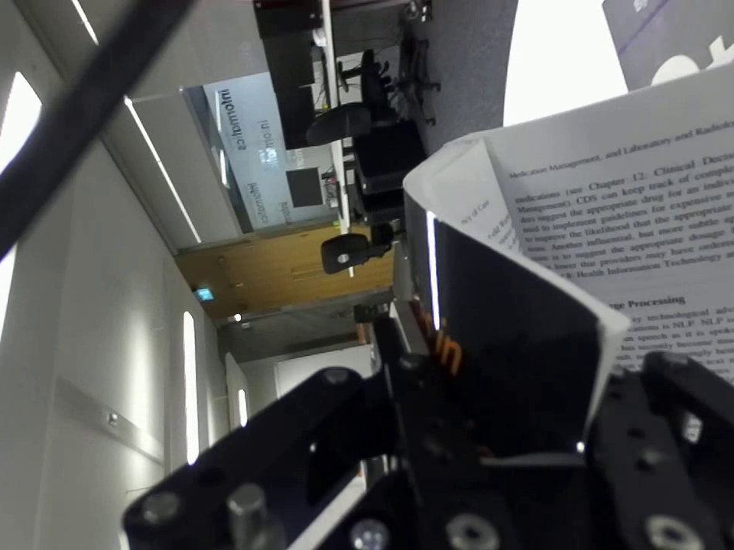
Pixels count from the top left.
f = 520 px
Input: What's the z-distance of the spot at pixel [189, 167] from the camera, in metres?
Output: 5.59
Input: what is distance of the spot at pixel [188, 258] to the camera
Measure in metres.
Output: 6.31
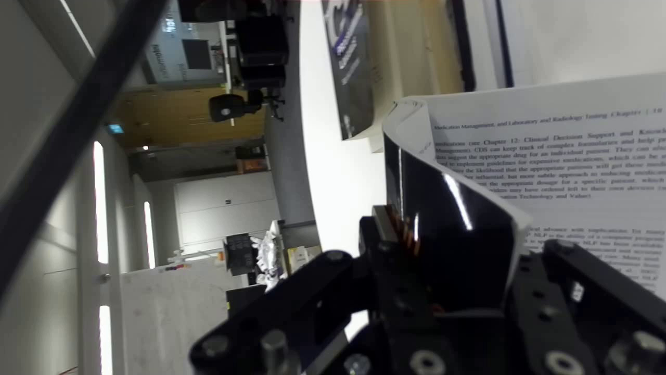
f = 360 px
Input: What's the z-distance of the spot at pixel [326, 64] from the camera, in metres?
Output: 0.74
Input: what is distance of the spot at pixel [292, 29] to the camera
Measure in metres.
Output: 4.34
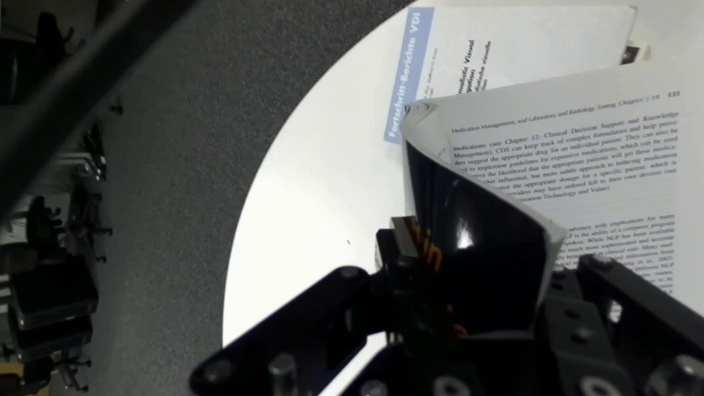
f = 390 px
Input: What's the z-distance of the spot at pixel [48, 348] from the camera, in metres?
Output: 3.95
Input: what is distance of the spot at pixel [150, 383] to the camera
Measure in metres.
Output: 3.31
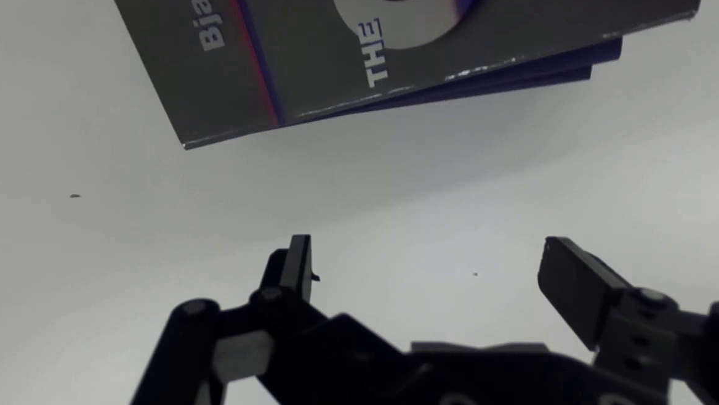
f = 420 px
Input: What's the z-distance of the spot at pixel [67, 314] from the camera, in metres?
Output: 0.34
Input: what is distance of the spot at pixel [399, 231] to the camera
Measure in metres.
Output: 0.33
